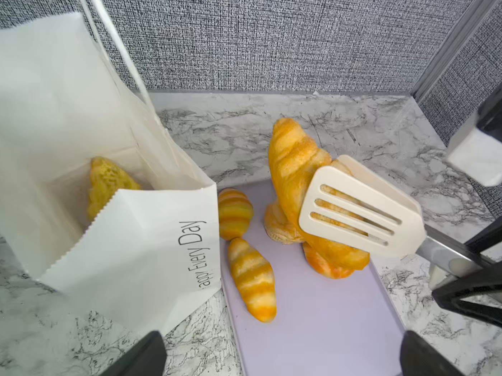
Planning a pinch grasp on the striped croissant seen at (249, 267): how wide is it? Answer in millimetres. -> 59
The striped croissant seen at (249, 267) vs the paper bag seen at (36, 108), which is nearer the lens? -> paper bag
